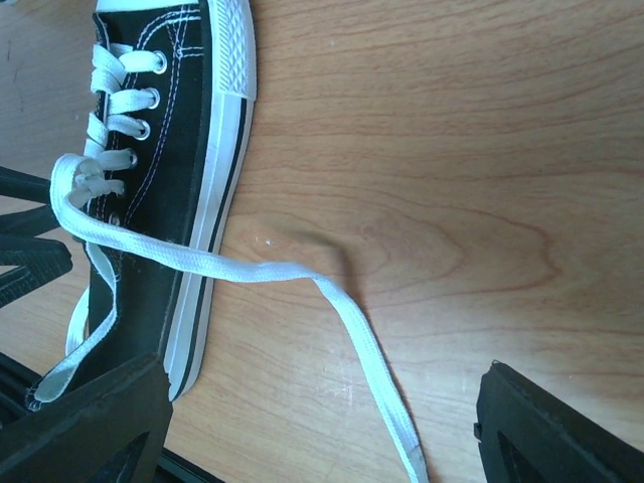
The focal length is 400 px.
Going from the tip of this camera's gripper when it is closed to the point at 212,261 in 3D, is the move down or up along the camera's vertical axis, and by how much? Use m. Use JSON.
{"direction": "up", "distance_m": 0.026}

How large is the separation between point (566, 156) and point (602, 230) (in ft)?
0.083

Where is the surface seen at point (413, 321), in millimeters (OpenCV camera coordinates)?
(35, 31, 152)

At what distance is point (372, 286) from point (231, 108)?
0.100 meters

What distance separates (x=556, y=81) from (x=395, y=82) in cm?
5.5

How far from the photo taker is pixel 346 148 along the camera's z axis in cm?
16.5

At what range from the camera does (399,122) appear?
15.2 centimetres

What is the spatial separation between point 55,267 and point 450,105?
0.584 ft

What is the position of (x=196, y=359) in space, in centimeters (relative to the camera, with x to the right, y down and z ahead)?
(-6.6, 6.3, 20.7)

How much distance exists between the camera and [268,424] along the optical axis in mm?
192

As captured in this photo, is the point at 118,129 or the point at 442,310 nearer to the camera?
the point at 442,310

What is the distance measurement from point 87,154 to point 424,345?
0.164 meters

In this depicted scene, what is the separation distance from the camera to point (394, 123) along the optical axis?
0.502 ft

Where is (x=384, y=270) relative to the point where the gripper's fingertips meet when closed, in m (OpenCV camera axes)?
(0.024, -0.022, 0.062)

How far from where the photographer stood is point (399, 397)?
0.154 m

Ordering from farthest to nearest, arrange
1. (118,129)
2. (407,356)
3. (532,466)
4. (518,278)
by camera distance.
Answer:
(118,129) > (407,356) > (518,278) > (532,466)

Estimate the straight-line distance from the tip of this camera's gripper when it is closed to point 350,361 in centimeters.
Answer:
7.4

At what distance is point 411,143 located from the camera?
150 mm

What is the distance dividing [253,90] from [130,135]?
6.1 cm

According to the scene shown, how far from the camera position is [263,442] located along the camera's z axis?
0.194 m

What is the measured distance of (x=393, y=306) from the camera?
0.155 meters

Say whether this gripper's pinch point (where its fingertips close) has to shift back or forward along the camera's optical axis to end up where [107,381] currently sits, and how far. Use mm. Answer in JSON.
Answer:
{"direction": "back", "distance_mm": 19}

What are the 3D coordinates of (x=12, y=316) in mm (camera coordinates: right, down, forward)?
(-277, 68, 349)

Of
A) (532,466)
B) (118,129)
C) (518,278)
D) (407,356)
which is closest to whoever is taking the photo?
(532,466)

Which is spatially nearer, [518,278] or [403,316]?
[518,278]

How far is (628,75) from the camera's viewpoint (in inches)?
4.50

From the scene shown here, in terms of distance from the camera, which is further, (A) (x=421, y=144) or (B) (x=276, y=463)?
(B) (x=276, y=463)
